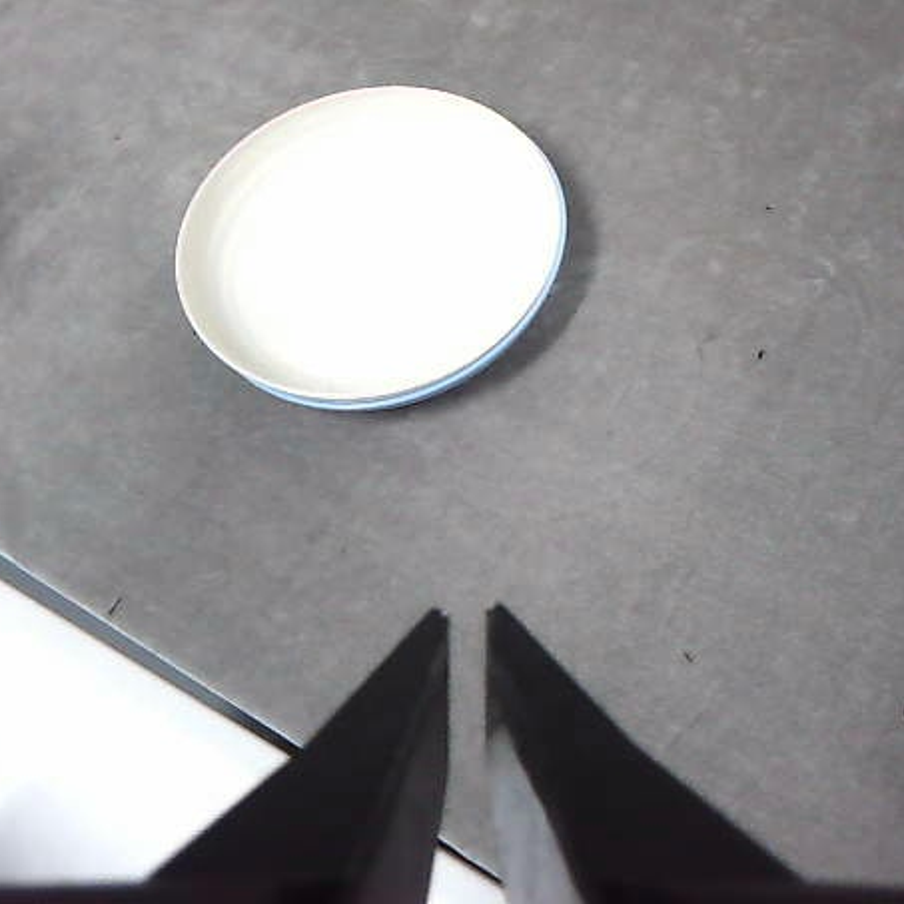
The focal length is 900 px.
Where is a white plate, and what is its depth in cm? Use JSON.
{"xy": [370, 246], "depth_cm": 49.2}
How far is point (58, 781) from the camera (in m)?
0.40
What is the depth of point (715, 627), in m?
0.37
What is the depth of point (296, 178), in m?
0.52
